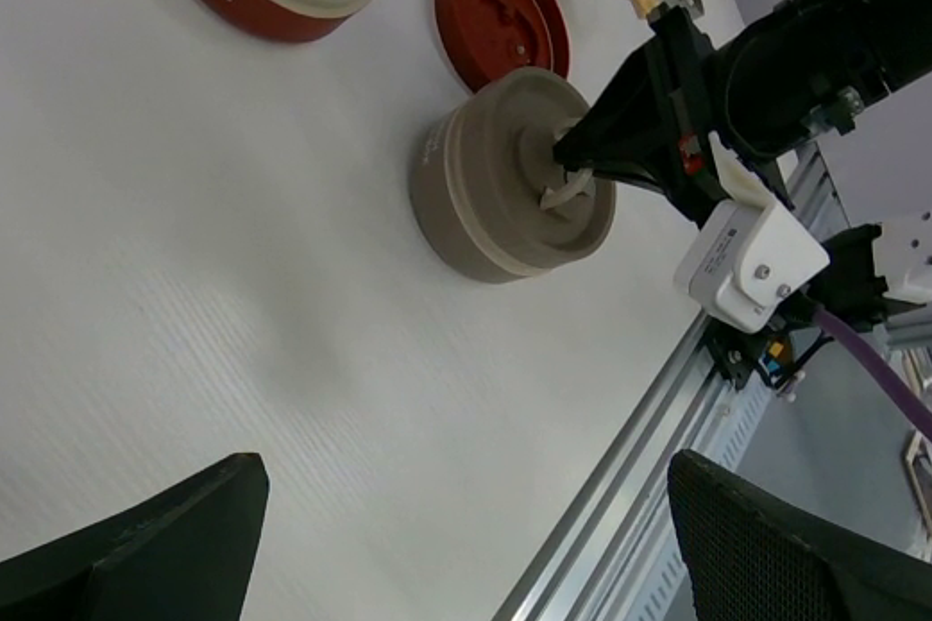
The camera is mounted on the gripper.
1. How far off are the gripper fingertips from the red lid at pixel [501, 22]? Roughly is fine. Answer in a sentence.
It's 0.45 m.
